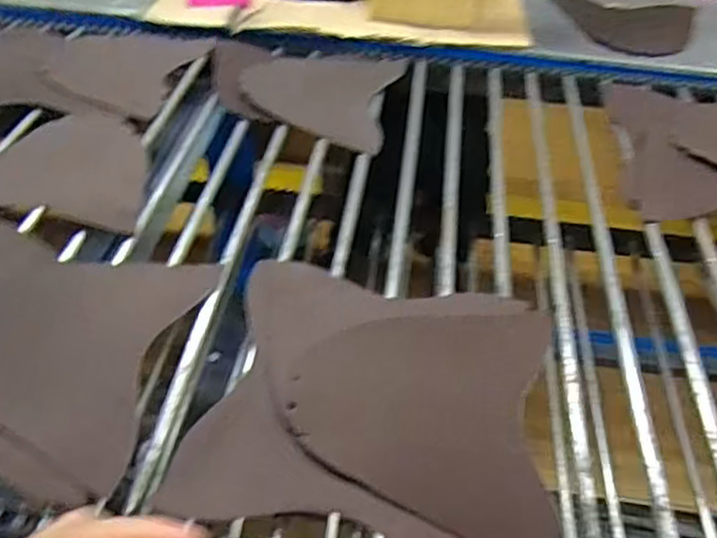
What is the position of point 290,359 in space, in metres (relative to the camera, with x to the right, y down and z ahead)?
(-0.061, 0.082, 0.599)

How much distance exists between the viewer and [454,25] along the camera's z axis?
1.10 m

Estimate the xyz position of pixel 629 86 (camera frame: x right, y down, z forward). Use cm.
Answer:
(40.9, -27.7, 102.8)

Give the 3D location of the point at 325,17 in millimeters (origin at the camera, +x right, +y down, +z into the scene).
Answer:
(-55, -417, 1109)

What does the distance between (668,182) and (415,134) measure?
0.32m

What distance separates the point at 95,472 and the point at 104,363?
0.15 meters

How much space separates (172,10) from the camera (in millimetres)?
1093

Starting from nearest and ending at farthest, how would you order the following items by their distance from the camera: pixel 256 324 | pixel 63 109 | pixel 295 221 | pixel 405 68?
pixel 256 324
pixel 295 221
pixel 63 109
pixel 405 68

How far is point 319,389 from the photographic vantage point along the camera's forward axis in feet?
1.94

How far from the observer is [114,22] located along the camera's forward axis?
107.9 cm

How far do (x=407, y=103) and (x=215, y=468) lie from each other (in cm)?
62.0

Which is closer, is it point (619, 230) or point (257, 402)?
point (257, 402)

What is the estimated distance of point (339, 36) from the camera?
106.6cm

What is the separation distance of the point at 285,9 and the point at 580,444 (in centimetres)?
86.4

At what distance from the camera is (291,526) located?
495mm

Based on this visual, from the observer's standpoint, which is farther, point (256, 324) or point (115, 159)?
point (115, 159)

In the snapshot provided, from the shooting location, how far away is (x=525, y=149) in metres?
0.89

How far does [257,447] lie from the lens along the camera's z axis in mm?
533

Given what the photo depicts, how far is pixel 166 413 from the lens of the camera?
56.3cm

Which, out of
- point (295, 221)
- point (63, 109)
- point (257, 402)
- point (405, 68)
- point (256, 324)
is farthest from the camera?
point (405, 68)

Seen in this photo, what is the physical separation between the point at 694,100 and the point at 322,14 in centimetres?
59.5

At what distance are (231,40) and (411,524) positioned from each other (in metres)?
0.82

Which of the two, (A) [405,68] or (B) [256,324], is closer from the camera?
(B) [256,324]
